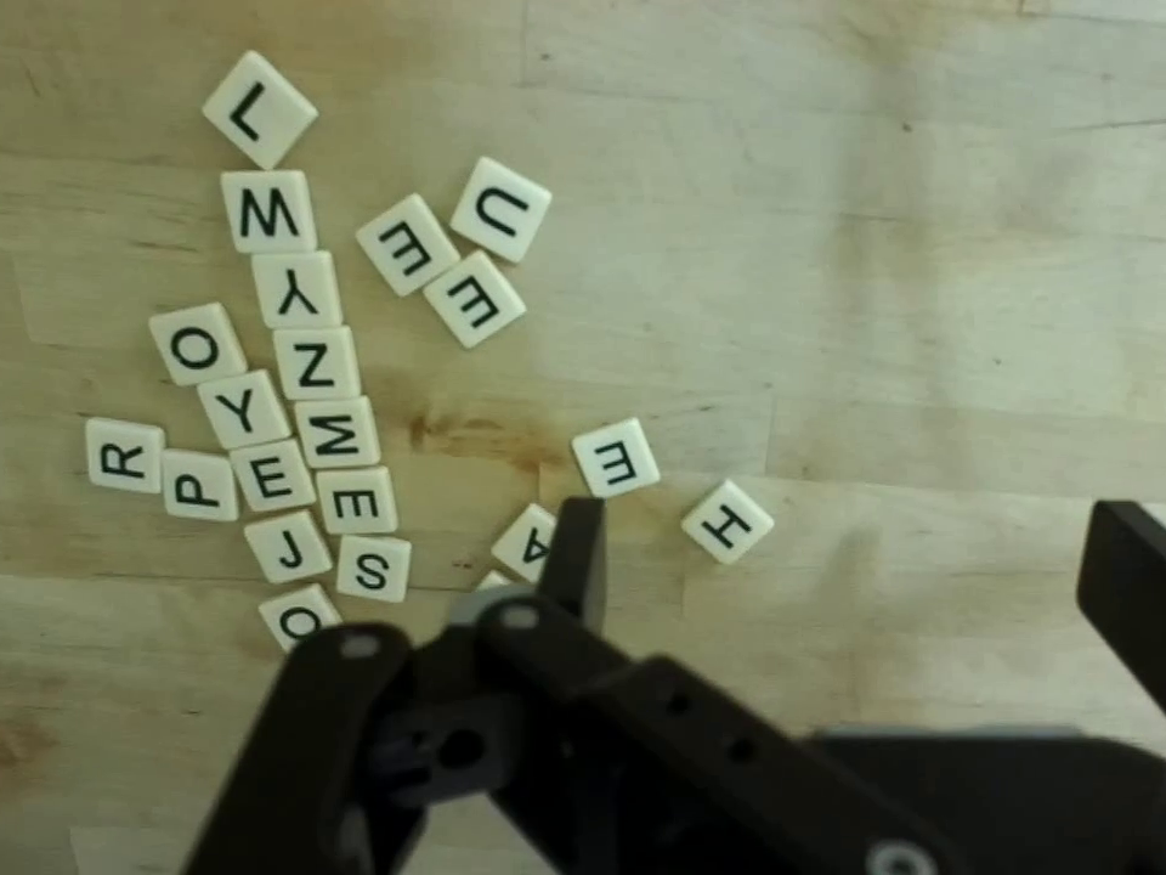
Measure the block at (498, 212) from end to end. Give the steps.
Physical size ≈ 1.9 cm
Edges: (482, 246), (518, 174)
Size in pixels = √((518 − 482)² + (246 − 174)²) = 80 px
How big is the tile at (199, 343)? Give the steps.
Physical size ≈ 2.0 cm
Edges: (160, 353), (236, 334)
Size in pixels = √((236 − 160)² + (353 − 334)²) = 78 px
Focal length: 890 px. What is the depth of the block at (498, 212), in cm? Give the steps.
Distance from the camera = focal length × physical size / size in pixels = 890 × 1.9 / 80 = 21.1 cm
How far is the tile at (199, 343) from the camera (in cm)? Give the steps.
Distance from the camera = focal length × physical size / size in pixels = 890 × 2.0 / 78 = 22.8 cm
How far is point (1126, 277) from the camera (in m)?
0.22
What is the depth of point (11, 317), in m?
0.22
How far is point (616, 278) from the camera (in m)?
0.22
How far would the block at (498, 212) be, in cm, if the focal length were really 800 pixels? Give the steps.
Distance from the camera = focal length × physical size / size in pixels = 800 × 1.9 / 80 = 19.0 cm
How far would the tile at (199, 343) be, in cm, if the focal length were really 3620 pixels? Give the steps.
Distance from the camera = focal length × physical size / size in pixels = 3620 × 2.0 / 78 = 92.8 cm
